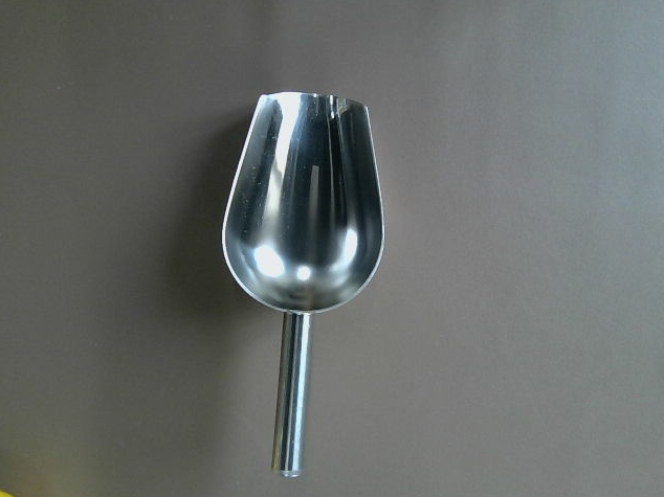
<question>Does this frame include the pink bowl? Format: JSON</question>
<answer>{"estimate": false}</answer>
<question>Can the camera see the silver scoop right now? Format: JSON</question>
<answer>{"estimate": true}</answer>
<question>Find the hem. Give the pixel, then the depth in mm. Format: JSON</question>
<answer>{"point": null, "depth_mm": null}</answer>
